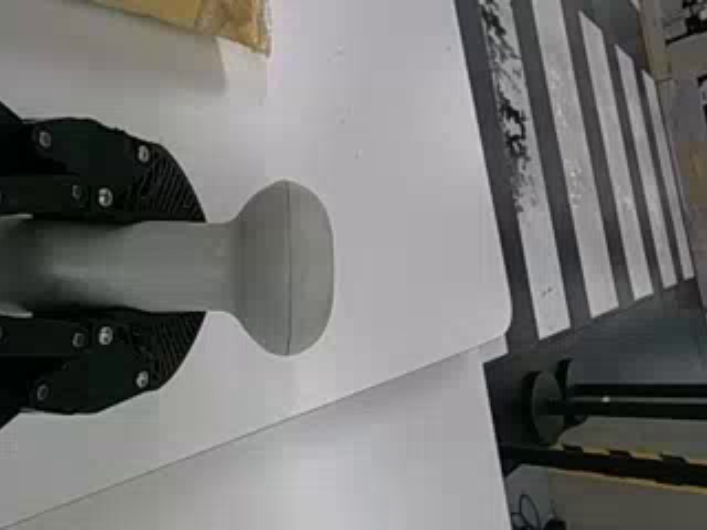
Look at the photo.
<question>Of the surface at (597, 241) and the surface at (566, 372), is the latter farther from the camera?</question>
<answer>No</answer>
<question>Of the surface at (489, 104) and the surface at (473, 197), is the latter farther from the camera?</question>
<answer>No</answer>
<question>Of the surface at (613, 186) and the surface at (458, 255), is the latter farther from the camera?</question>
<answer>No</answer>
